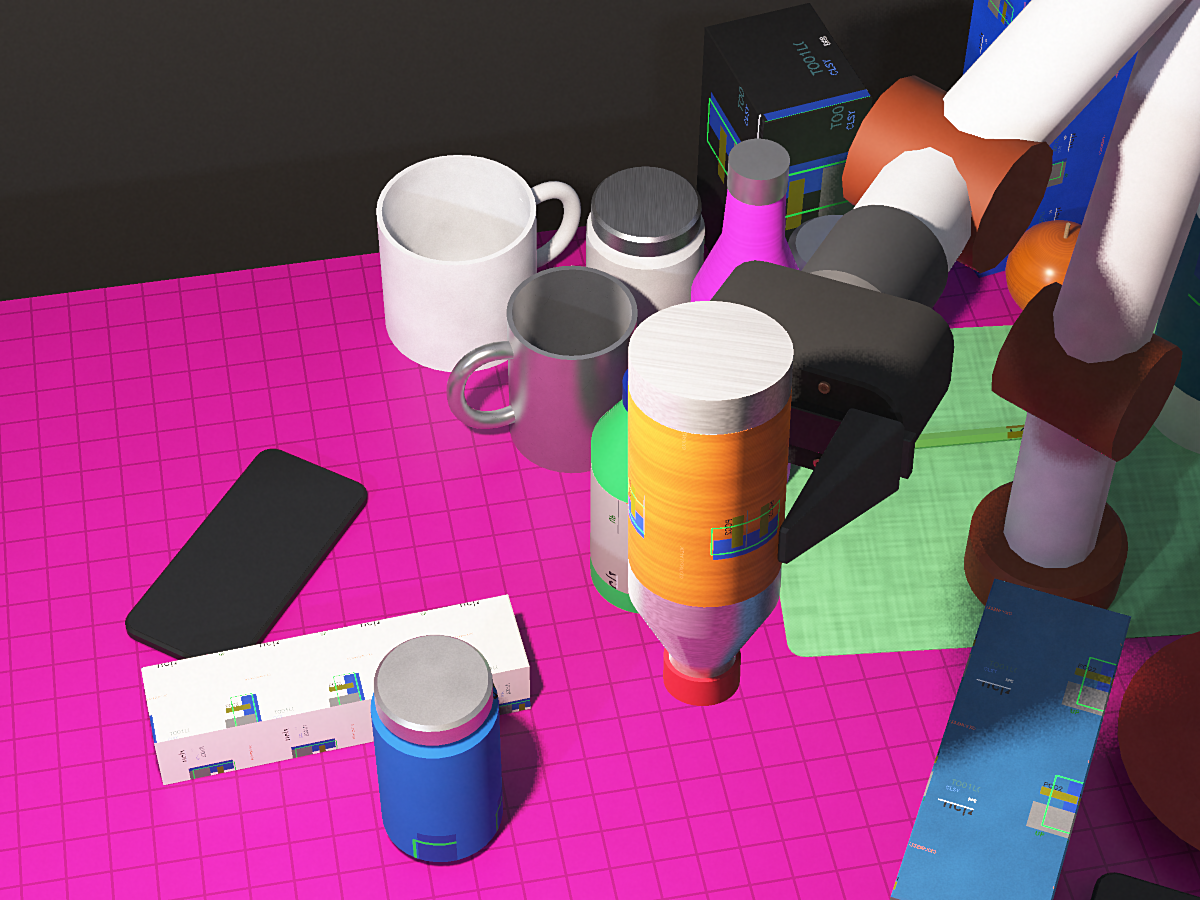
does the bottle at (706, 485) sit closer to the lens than the jar at (647, 235) does
Write 1 for yes and 0 for no.
=> 1
does pixel (270, 663) sit closer to the lens than pixel (11, 22) does
Write 1 for yes and 0 for no.
=> 1
does the box at (308, 689) sit closer to the lens than pixel (951, 74) does
Write 1 for yes and 0 for no.
=> 1
Please give distance of the box at (308, 689) from the jar at (647, 235). Use meters. No need to be exact.
=> 0.3
Estimate the camera's range to the phone at (247, 558). Use meters. No need to be exact.
=> 1.3
